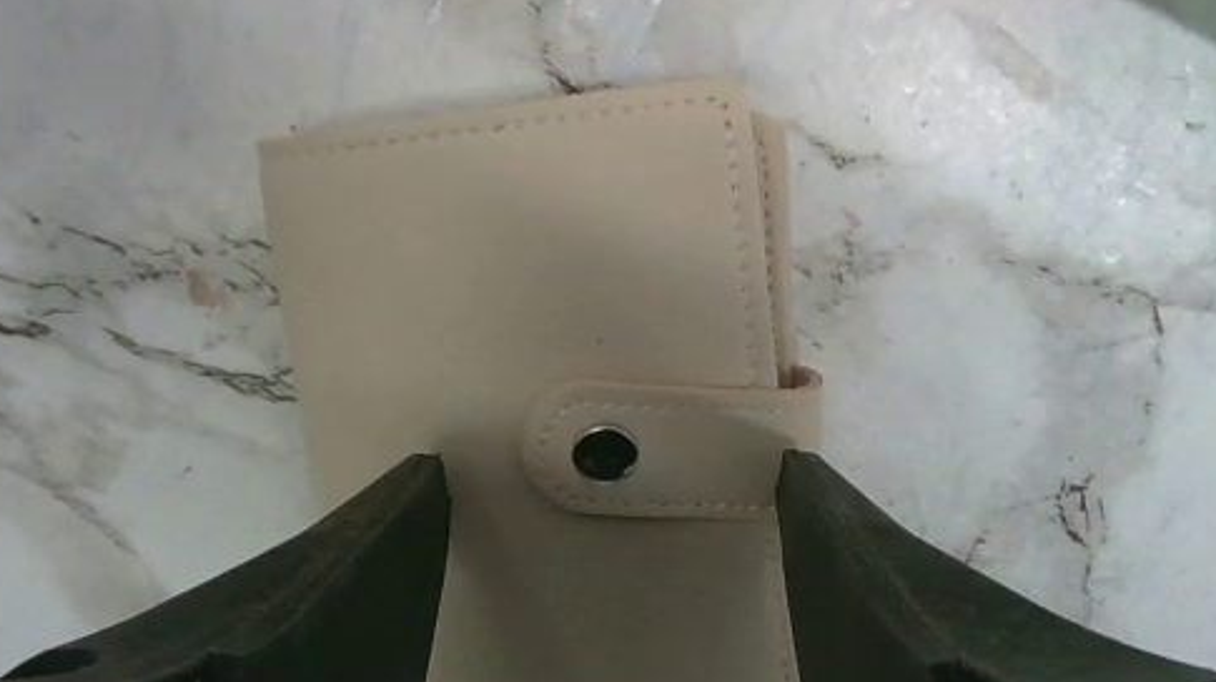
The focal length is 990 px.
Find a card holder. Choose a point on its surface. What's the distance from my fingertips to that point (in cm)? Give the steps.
Where the fingertips would meet: pixel (610, 481), depth: about 14.9 cm
Card holder: pixel (535, 294), depth: about 14.5 cm
Ahead = object depth - fingertip depth = 14.5 - 14.9 = -0.4 cm
Right of the fingertips: about -1.1 cm
Down from the fingertips: about -2.8 cm
Total distance = sqrt(ahead^2 + right^2 + down^2) = sqrt((-0.4)^2 + (-1.1)^2 + (-2.8)^2) = 3.0 cm
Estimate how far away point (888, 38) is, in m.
0.152
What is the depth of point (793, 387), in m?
0.152
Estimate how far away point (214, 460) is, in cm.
17.0
